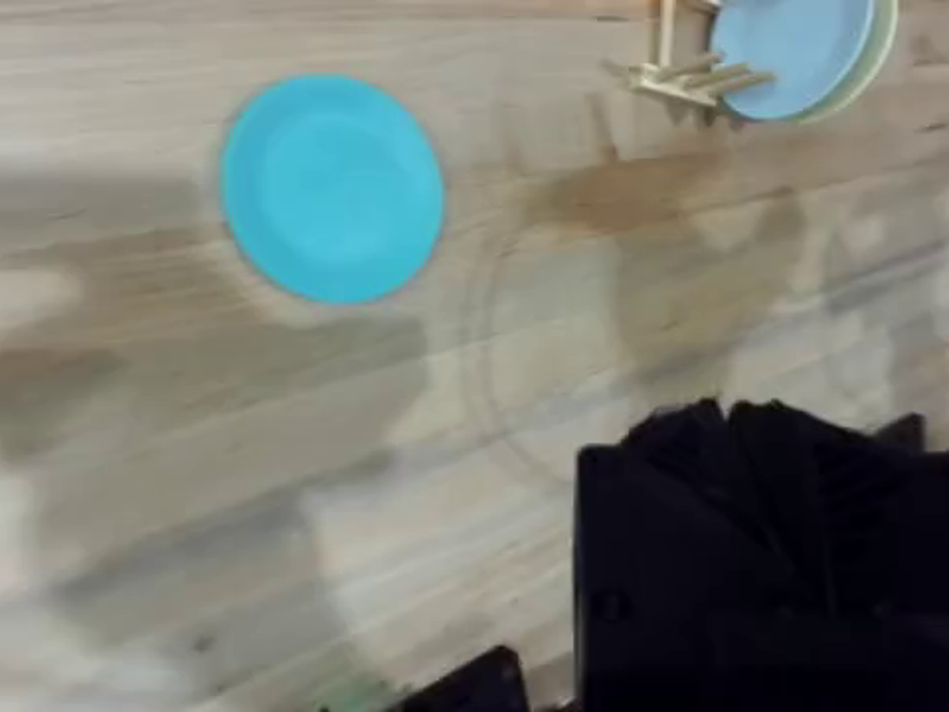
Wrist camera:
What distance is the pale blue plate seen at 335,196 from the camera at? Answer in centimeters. 37.7 centimeters.
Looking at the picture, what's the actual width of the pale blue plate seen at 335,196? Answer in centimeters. 11.4 centimeters.
